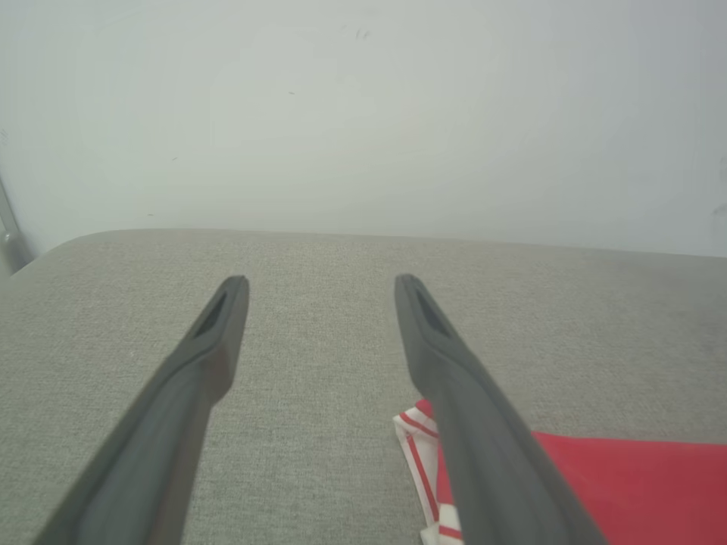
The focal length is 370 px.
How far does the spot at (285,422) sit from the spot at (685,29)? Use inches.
32.5

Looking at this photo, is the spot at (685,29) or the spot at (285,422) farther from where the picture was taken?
spot at (685,29)

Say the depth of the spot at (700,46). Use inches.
23.8

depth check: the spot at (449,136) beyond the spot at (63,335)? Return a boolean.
true

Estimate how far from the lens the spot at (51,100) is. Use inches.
22.3

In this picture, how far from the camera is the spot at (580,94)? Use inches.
24.8

